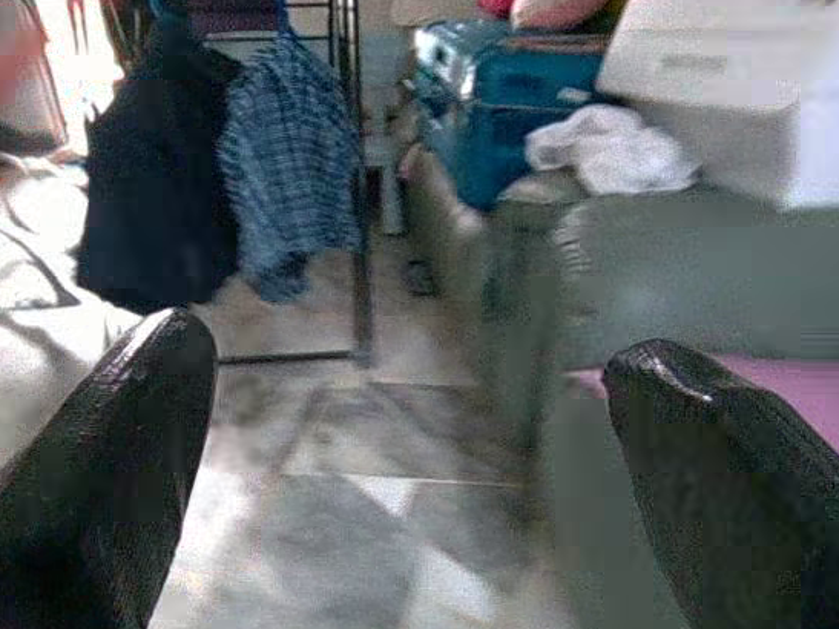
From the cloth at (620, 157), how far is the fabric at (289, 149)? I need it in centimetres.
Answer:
44.2 cm
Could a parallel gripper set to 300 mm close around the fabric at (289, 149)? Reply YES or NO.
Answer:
YES
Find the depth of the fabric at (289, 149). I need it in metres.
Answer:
0.800 m
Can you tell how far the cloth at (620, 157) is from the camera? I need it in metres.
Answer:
0.837 m
